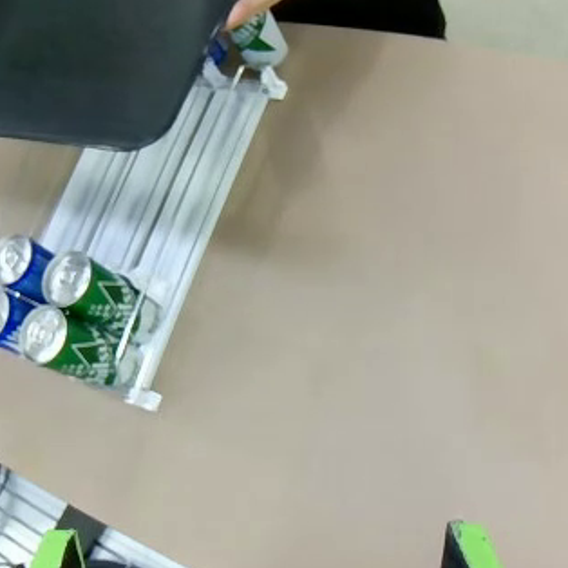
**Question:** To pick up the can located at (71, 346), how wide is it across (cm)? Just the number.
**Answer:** 4.8

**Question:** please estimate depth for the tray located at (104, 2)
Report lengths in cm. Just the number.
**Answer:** 54.4

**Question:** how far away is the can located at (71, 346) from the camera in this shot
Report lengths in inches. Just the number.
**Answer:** 21.4

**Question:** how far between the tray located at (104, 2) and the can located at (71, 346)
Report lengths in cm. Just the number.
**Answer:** 31.8

